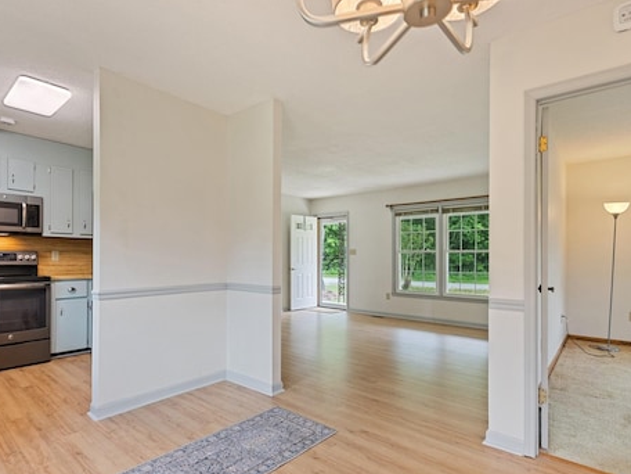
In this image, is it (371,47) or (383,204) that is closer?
(371,47)

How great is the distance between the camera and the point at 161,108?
289 centimetres

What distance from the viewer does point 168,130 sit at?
2934 millimetres

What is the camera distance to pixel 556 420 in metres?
2.66

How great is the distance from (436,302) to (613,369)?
272 cm

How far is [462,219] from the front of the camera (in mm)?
6328

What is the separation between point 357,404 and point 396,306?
13.7ft

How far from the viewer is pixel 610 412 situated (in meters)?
2.82

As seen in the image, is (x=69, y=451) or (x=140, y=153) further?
(x=140, y=153)

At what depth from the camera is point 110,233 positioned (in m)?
2.55

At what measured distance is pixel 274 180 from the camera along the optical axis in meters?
3.06

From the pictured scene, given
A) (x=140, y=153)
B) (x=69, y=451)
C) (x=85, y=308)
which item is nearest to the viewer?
(x=69, y=451)

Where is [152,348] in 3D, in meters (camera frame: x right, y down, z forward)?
(-1.28, 0.87, 2.78)

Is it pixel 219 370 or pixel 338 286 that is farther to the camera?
pixel 338 286

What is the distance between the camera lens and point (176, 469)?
1901 millimetres

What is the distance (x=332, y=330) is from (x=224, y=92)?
12.7 feet

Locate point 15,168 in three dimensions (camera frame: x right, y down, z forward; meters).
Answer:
(-3.19, -0.72, 3.72)

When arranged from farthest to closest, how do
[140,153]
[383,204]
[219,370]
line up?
[383,204] → [219,370] → [140,153]

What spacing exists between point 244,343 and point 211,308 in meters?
0.43

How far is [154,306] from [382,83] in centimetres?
246

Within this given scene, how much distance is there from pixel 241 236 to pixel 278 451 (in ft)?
5.77

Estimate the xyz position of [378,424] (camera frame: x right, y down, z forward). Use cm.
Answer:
(42, 127, 251)

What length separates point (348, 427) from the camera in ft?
8.04
